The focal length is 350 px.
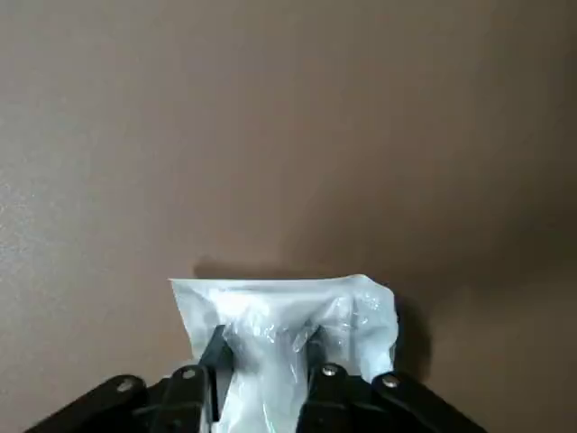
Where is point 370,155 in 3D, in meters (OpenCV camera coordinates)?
(0.032, -0.025, 0.139)

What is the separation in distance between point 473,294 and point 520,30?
108 millimetres

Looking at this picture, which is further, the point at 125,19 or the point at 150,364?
the point at 150,364

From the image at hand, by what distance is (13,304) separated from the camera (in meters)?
0.154

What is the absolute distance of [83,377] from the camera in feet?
0.536

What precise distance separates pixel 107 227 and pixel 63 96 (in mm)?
53

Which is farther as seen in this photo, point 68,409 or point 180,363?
point 180,363

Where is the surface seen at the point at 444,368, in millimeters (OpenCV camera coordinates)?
(74, 72, 165)

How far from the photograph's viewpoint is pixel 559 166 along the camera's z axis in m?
0.142

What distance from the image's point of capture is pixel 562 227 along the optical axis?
0.148 m

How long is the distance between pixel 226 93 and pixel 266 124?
0.019 m

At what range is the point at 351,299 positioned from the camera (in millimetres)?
136

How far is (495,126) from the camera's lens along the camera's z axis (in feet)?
0.452

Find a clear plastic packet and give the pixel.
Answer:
(289, 316)

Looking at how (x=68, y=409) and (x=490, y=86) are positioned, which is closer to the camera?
(x=68, y=409)

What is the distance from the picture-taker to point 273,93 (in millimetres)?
133

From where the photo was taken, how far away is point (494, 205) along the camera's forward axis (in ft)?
0.478

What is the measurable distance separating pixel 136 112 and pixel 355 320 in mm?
118
